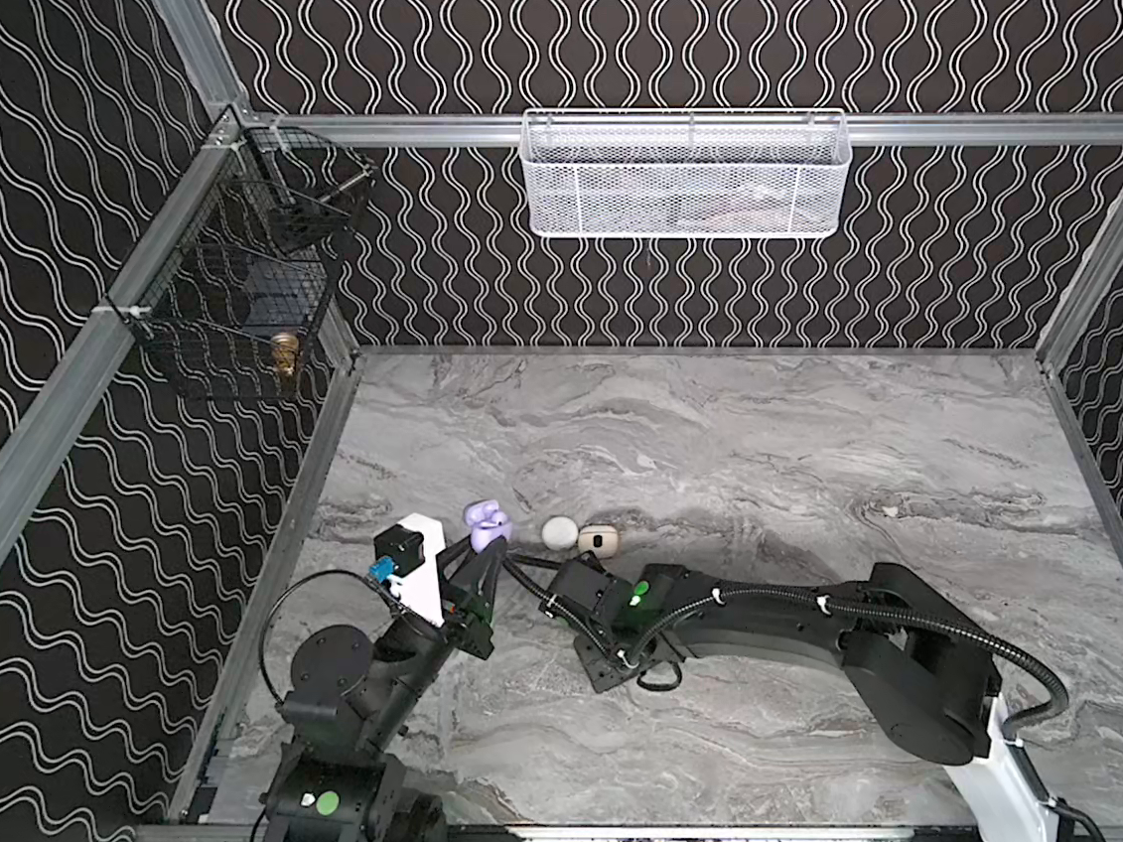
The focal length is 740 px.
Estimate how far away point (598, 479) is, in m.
1.075
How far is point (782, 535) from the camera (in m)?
1.015
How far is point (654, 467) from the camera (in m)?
1.084
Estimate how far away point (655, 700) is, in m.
0.877
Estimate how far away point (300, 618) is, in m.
0.945
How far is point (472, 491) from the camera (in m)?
1.061
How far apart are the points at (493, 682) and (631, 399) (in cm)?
47.6
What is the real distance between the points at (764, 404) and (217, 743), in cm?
84.8
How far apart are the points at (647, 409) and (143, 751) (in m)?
0.749
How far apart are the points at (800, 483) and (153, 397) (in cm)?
80.4
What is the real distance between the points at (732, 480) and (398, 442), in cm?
50.1
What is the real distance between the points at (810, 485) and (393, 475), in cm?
60.4
